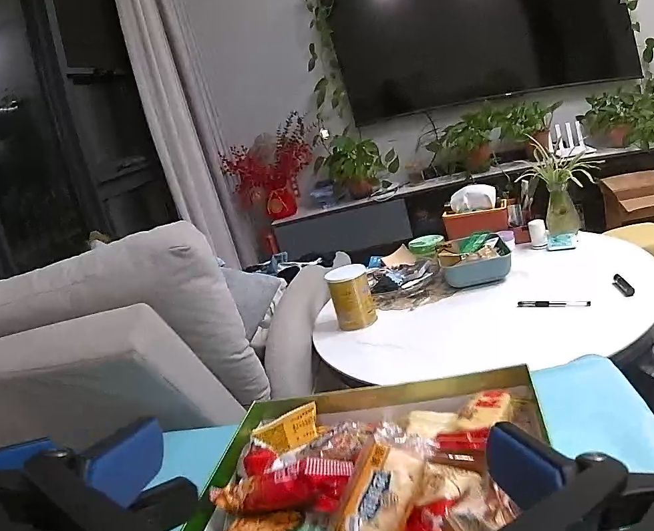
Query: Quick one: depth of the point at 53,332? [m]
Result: 0.57 meters.
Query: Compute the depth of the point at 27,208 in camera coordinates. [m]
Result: 1.52 meters.
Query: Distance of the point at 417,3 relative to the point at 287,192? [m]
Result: 1.17 meters.
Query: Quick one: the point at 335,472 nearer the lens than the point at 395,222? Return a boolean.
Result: True
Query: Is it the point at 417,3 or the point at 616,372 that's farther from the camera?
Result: The point at 417,3.
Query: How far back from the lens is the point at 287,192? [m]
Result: 2.48 meters.
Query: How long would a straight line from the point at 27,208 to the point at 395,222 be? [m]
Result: 1.62 meters.
